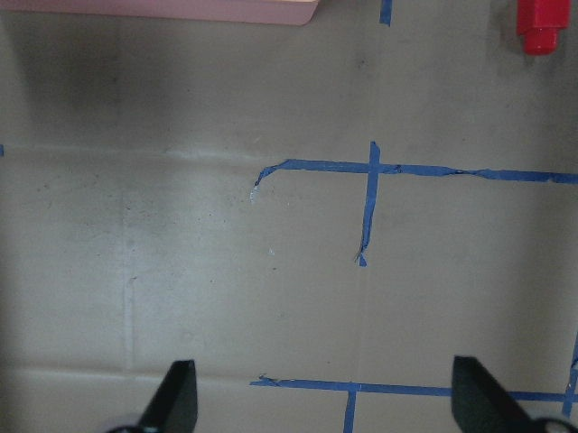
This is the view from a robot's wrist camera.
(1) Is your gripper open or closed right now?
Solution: It is open.
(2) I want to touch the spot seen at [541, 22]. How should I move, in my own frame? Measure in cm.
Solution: right 20.5cm, up 20.3cm and forward 22.7cm
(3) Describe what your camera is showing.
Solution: Your camera looks down on a dull greyish-tan surface marked with blue lines, with a pink object and a red object partly in view at the top and dark gripper fingers at the bottom.
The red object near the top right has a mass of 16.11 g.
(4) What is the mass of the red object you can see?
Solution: 16.11 g
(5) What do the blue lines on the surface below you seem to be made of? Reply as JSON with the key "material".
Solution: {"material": "tape"}
